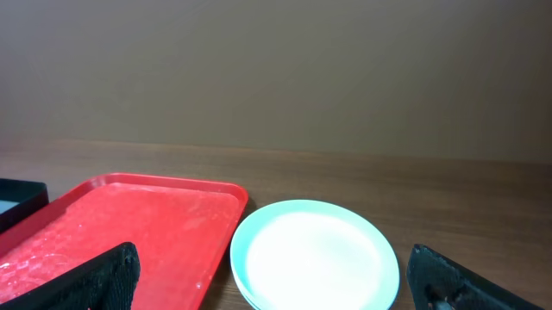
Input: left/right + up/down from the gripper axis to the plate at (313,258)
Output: The in-plane displacement from the gripper axis to the plate at (313,258) amounts to 1.8 inches to the right and 6.9 inches down.
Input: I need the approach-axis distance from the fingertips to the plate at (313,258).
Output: Something like 6.9 inches.
